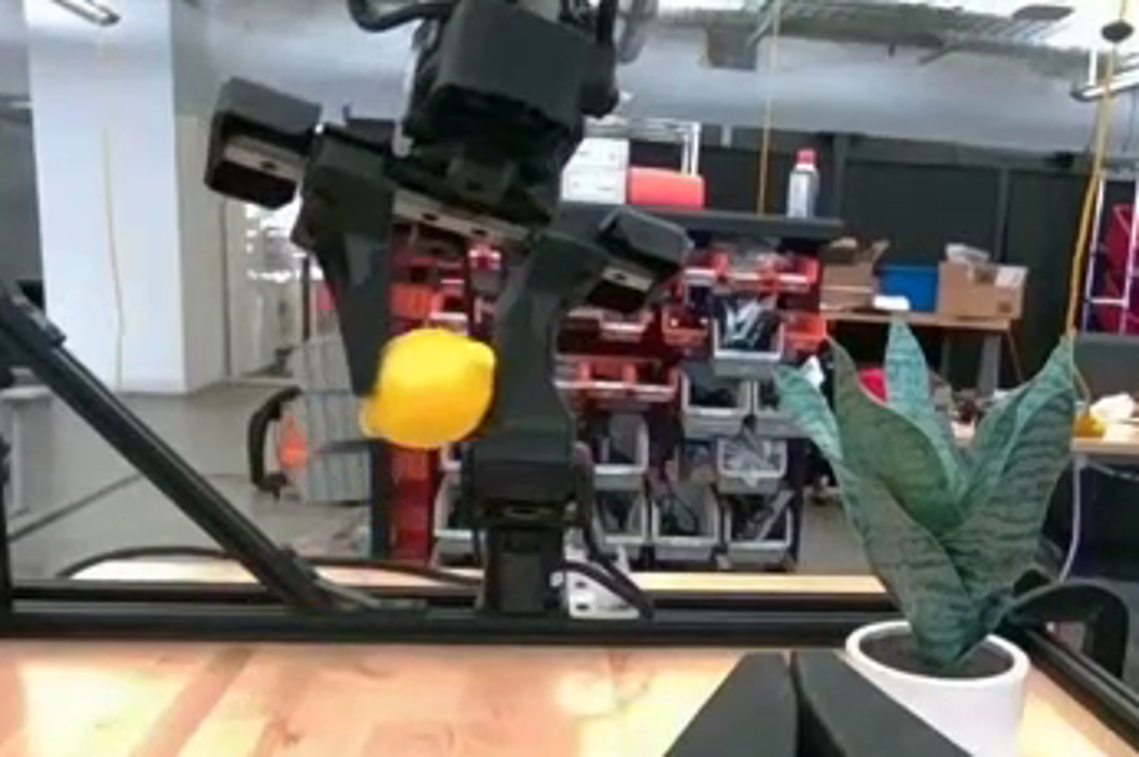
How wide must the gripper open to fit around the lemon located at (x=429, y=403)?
1.6 inches.
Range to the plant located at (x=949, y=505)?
19.5 inches.
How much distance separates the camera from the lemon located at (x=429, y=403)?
15.0 inches.
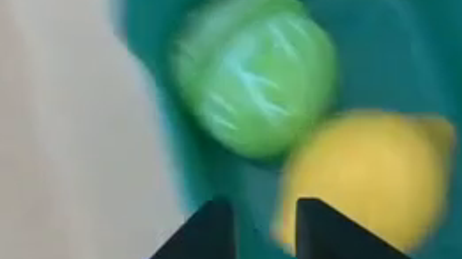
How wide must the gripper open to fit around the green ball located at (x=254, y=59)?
1.8 inches.
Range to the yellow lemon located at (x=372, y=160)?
6.1 inches.
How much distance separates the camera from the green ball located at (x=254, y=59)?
6.4 inches.
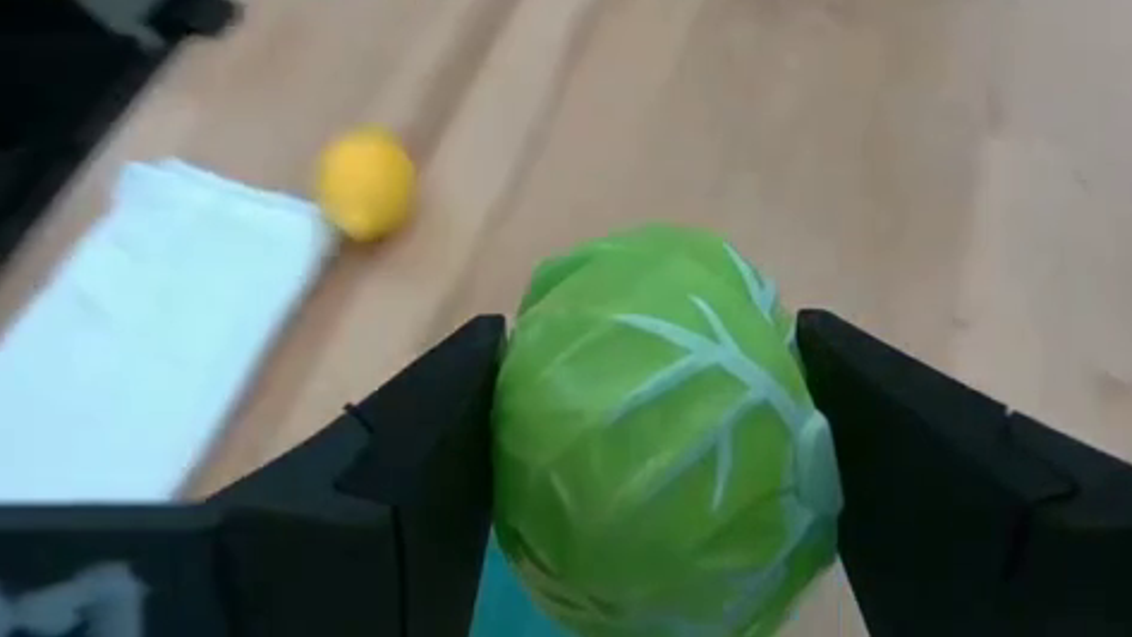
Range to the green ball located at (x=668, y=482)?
2.9 inches.
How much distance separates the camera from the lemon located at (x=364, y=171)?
12.8 inches.
